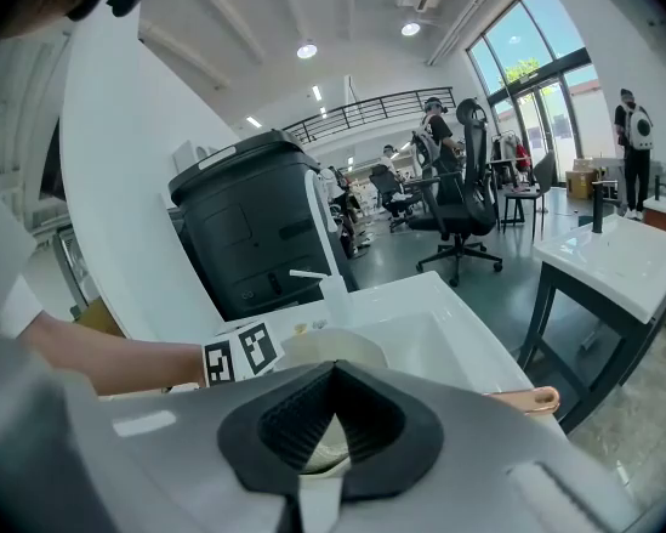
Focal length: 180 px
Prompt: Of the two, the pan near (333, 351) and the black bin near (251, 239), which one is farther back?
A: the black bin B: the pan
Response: A: the black bin

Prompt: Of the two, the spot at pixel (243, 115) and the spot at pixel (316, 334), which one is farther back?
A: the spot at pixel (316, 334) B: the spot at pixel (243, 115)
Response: B: the spot at pixel (243, 115)

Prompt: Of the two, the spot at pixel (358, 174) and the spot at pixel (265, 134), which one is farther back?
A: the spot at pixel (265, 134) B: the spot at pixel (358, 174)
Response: B: the spot at pixel (358, 174)

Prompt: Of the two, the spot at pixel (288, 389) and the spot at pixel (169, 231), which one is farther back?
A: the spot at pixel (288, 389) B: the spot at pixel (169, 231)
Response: B: the spot at pixel (169, 231)

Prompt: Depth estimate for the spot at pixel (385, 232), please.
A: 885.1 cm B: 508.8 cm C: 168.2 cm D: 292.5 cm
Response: D: 292.5 cm

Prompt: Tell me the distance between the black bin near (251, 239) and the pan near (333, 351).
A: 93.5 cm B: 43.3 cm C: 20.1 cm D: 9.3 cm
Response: B: 43.3 cm

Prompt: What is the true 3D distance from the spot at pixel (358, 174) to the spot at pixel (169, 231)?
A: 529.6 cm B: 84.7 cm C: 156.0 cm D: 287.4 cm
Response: A: 529.6 cm

